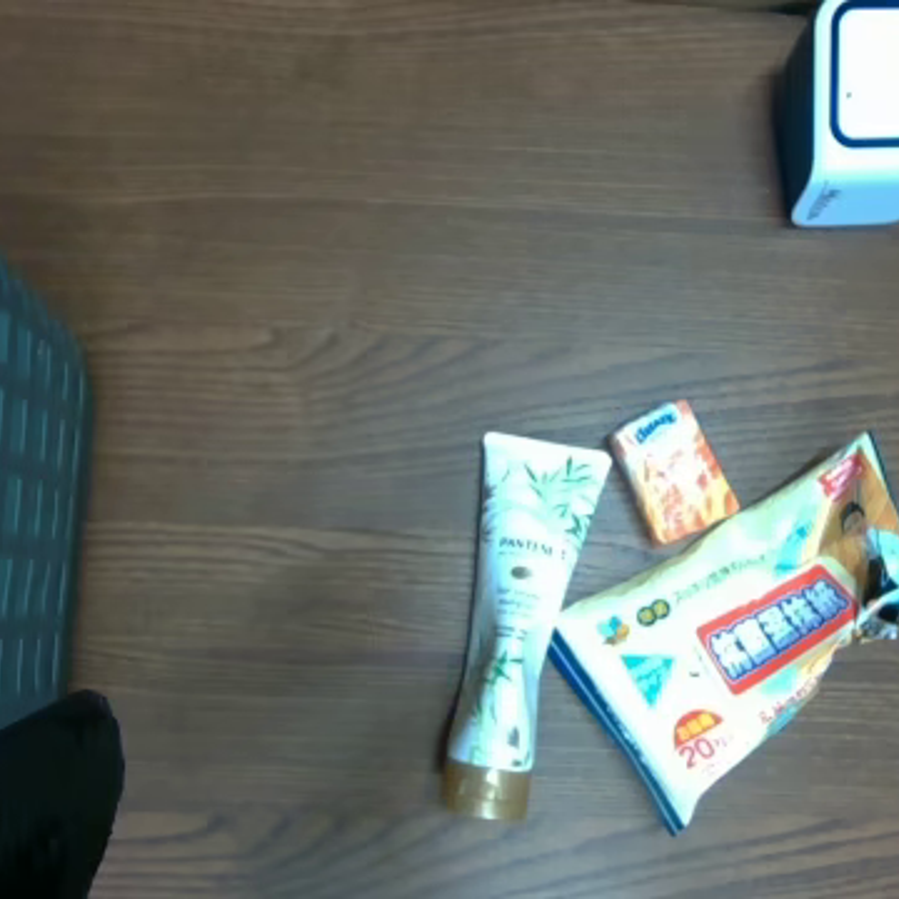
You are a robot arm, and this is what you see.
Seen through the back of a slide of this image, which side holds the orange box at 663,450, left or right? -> Left.
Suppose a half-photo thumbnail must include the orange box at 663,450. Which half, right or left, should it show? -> Right.
